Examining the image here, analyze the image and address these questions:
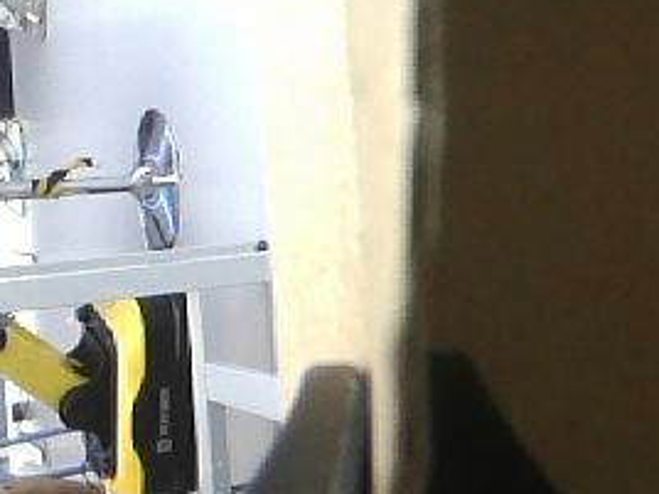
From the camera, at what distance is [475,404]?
4.08 inches

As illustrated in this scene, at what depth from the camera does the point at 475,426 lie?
100mm

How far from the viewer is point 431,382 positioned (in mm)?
109

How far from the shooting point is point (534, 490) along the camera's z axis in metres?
0.090

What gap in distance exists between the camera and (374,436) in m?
0.101

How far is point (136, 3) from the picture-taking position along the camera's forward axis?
2.995 m
